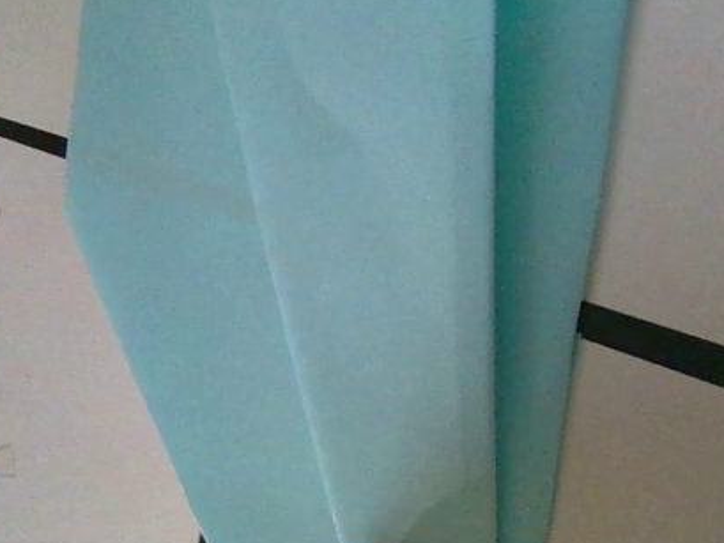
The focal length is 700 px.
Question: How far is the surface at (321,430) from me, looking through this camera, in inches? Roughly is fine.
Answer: ~4 in

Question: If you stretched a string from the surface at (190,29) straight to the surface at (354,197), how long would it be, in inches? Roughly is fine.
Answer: ~2 in

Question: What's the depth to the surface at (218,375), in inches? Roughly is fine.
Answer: ~4 in

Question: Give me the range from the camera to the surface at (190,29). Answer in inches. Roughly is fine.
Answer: ~4 in

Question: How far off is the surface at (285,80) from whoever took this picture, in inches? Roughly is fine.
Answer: ~4 in

